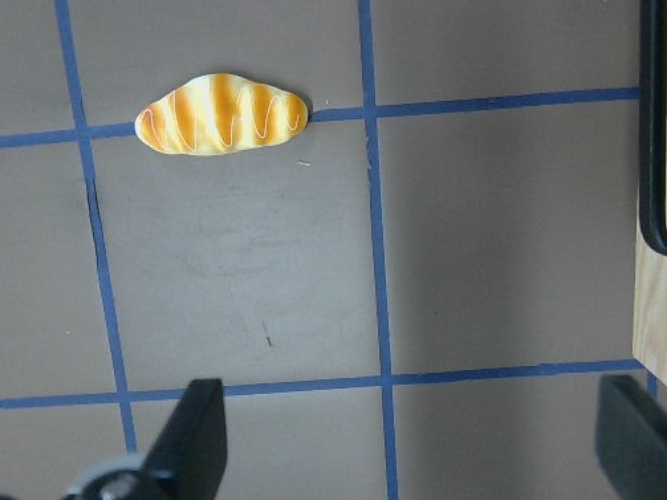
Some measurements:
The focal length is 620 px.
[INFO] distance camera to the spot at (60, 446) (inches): 23.1
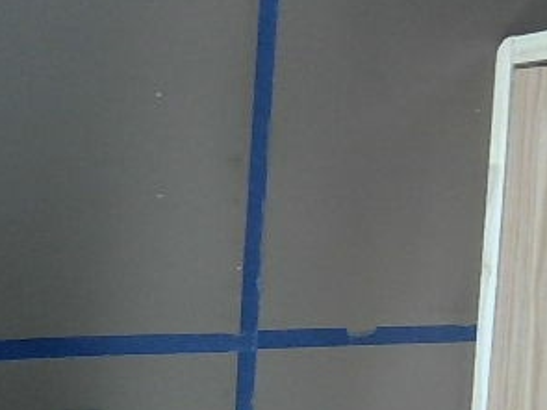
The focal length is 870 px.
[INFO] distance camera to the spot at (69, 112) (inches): 15.9
